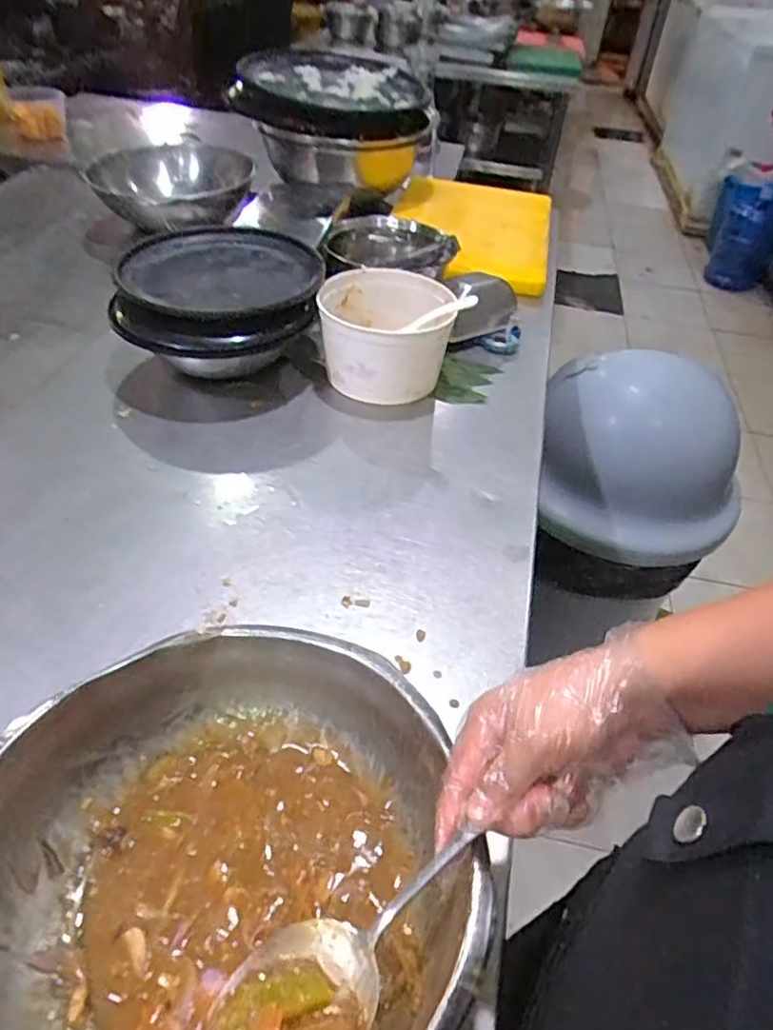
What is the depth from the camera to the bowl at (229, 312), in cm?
84.0
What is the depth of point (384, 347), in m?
0.766
